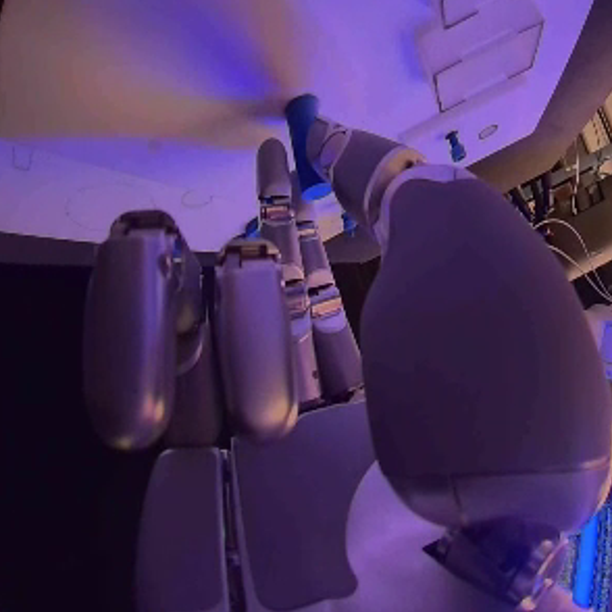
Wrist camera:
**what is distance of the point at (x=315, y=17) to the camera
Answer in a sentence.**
The distance from the camera to the point at (x=315, y=17) is 3.5 inches.

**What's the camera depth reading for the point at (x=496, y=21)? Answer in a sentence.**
By my estimate, the point at (x=496, y=21) is 3.1 inches from the camera.

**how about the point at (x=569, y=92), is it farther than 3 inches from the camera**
yes

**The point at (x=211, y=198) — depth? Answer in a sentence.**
The point at (x=211, y=198) has a depth from the camera of 7.9 inches.

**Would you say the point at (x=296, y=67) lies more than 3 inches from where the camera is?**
yes

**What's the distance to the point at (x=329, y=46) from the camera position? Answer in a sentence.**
The scene depth at the point at (x=329, y=46) is 4.1 inches.

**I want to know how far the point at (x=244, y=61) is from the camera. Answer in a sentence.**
The point at (x=244, y=61) appears at a camera distance of 4.0 inches.

